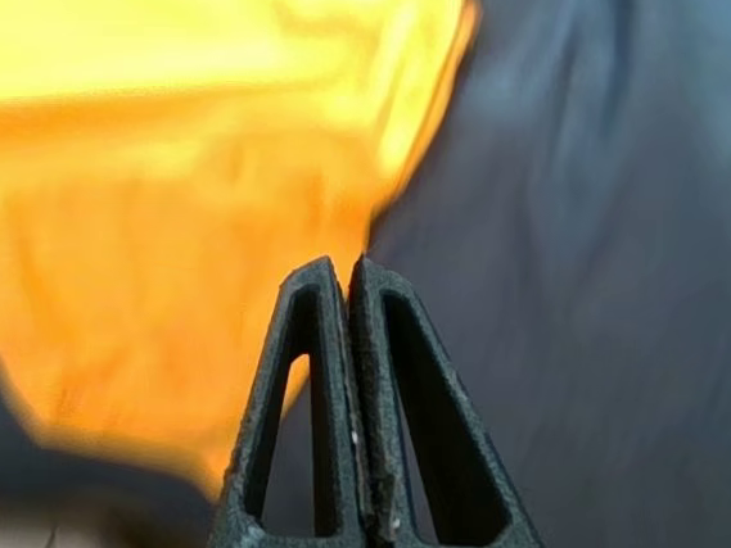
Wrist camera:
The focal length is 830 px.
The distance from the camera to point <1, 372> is 0.350 m.
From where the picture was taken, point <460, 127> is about 0.341 m away.
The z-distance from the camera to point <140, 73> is 0.324 m.
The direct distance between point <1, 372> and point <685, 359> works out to 0.278 m.
